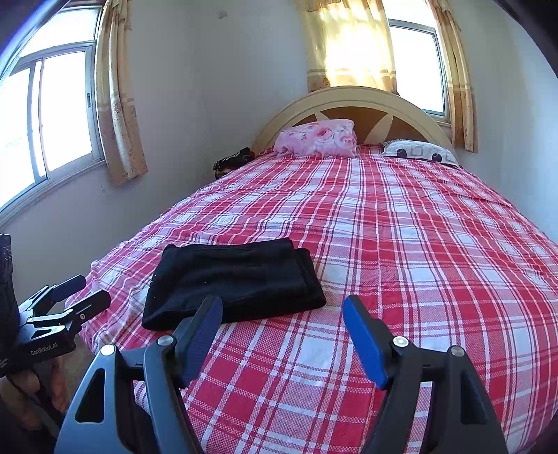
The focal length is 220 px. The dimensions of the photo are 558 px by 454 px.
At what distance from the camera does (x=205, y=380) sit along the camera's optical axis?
21.7 cm

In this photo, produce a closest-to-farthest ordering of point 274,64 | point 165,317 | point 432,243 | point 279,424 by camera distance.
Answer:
point 279,424 → point 165,317 → point 432,243 → point 274,64

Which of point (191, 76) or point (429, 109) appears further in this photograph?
point (191, 76)

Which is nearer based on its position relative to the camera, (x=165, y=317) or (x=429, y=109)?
(x=165, y=317)

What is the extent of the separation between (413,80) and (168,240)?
83.55 inches

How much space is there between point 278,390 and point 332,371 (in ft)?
0.223

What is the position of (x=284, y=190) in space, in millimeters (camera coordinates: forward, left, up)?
(772, -10, 181)

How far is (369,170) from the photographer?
3.078 ft

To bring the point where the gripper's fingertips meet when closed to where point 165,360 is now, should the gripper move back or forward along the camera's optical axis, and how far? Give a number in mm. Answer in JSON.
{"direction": "back", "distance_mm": 67}

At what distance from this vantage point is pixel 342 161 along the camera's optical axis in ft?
3.647

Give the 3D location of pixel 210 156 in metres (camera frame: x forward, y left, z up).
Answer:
(2.095, 0.758, 0.896)

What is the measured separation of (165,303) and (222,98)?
214.7 cm

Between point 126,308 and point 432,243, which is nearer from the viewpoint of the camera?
point 126,308

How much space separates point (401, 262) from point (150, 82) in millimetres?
1986

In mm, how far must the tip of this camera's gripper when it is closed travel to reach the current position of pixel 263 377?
159

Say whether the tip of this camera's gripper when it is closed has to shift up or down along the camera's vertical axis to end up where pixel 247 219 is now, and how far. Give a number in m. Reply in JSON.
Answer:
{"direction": "up", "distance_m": 0.092}

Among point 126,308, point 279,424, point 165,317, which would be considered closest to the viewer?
point 279,424

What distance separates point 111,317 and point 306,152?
51.25 inches

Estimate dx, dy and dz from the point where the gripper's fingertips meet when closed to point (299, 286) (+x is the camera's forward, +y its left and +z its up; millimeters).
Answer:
(178, -25, -31)

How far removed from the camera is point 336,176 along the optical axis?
0.876 meters

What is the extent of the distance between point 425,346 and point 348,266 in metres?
0.211

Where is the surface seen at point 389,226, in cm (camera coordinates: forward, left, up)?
(48.5, -26.9, 3.5)

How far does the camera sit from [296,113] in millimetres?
1627

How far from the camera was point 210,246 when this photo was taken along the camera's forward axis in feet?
1.274

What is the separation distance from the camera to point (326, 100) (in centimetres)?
148.1

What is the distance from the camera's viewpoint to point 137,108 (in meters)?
1.102

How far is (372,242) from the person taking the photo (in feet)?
1.428
